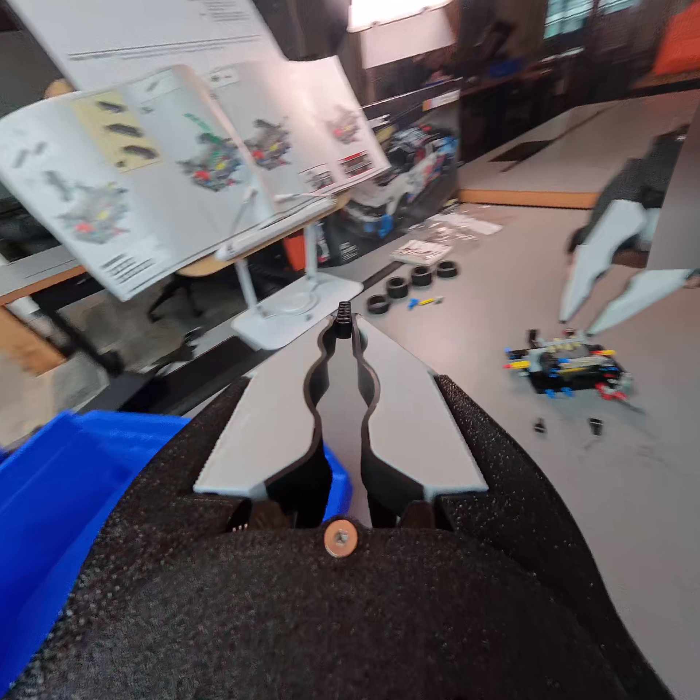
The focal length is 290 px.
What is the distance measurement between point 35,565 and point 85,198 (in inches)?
14.61

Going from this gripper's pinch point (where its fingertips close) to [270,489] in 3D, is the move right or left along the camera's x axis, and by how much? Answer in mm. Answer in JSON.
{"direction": "left", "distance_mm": 17}

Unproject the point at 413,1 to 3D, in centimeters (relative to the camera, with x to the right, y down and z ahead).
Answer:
(11.9, -65.8, 55.4)

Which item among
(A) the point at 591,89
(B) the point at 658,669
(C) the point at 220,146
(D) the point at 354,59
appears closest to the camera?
(B) the point at 658,669

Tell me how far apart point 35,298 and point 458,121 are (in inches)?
68.70

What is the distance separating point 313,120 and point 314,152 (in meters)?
0.056

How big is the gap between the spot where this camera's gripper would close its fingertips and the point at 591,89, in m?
4.877

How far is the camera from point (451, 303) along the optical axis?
472mm

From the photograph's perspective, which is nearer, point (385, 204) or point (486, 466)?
point (486, 466)

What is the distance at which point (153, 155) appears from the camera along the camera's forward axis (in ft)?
1.139

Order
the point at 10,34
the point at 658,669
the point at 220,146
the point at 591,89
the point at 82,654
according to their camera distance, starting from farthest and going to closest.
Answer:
the point at 591,89 > the point at 10,34 > the point at 220,146 > the point at 658,669 > the point at 82,654

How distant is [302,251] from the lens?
2.283 m

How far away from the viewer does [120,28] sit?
34.1 cm

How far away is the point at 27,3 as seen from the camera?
11.83 inches

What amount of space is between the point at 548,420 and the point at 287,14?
2.357 ft

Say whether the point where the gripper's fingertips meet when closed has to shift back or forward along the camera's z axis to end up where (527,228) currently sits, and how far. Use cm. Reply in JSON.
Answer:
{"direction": "forward", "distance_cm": 46.2}

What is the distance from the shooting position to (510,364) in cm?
34.0

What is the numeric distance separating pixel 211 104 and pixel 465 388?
47.1cm

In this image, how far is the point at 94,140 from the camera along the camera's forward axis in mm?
321

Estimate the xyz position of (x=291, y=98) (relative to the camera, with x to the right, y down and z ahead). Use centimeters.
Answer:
(-8.8, -37.7, 44.0)

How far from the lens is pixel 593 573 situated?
51 mm

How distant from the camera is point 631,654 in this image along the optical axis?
0.043 metres

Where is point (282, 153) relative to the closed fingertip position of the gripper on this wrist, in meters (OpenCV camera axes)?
(-0.098, -0.270, 0.274)

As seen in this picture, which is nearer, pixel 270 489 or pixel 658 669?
pixel 270 489

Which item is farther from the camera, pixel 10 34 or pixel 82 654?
pixel 10 34

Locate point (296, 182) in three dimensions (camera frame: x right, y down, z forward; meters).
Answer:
(-0.080, -0.250, 0.438)

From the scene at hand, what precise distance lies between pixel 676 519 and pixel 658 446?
63mm
